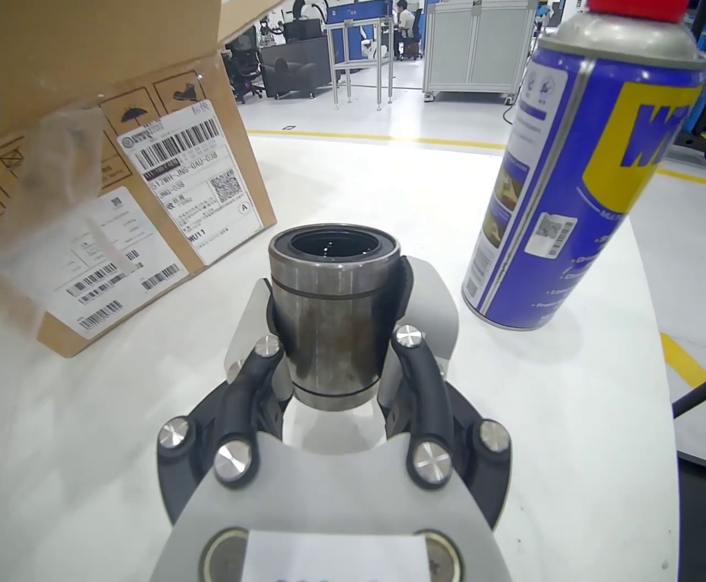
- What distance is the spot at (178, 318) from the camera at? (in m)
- 0.23 meters
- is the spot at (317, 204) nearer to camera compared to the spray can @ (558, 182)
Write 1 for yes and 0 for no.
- 0
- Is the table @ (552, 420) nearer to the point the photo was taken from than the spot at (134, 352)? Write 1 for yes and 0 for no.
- 1
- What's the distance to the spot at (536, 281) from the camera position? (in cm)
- 15 centimeters
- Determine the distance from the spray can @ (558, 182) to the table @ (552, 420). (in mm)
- 129 millimeters
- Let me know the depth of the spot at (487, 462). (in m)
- 0.06 meters
